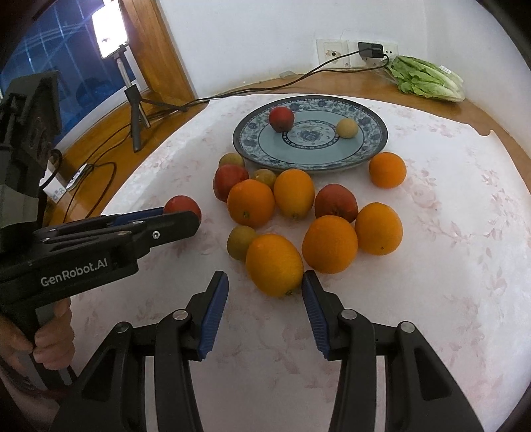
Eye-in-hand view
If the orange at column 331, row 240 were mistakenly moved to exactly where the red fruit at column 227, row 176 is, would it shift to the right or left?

left

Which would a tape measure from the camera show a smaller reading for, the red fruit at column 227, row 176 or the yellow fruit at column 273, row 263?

the yellow fruit

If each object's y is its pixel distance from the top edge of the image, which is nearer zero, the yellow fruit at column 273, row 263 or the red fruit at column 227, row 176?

the red fruit

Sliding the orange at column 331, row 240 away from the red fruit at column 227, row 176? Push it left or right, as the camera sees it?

right

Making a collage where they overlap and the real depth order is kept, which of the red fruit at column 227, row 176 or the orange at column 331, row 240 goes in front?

the orange

